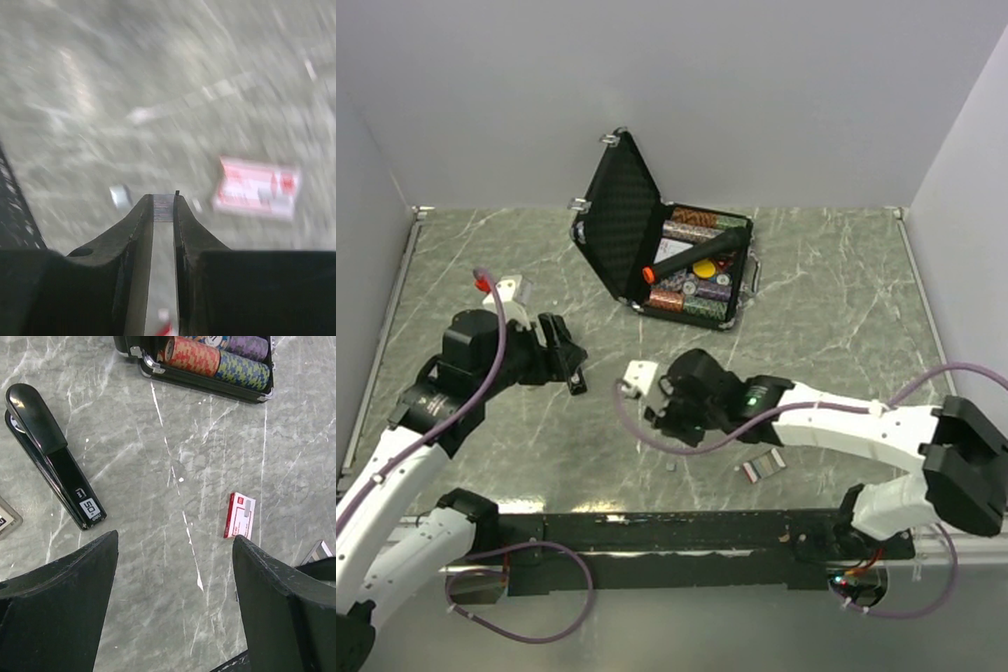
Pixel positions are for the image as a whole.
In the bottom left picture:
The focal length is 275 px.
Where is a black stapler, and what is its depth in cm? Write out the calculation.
Pixel: (55, 455)
Edge pixels: (9, 387), (95, 524)
Span in pixels = sqrt((95 - 9)^2 + (524 - 387)^2) = 162 px
Real span ≈ 14.4 cm
Depth = focal length * real span / span in pixels = 275 * 14.4 / 162 = 24.4 cm
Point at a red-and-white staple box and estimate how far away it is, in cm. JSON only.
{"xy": [241, 515], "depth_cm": 39.4}
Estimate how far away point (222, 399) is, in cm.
41.9
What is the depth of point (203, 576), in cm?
36.9
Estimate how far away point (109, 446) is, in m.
0.333
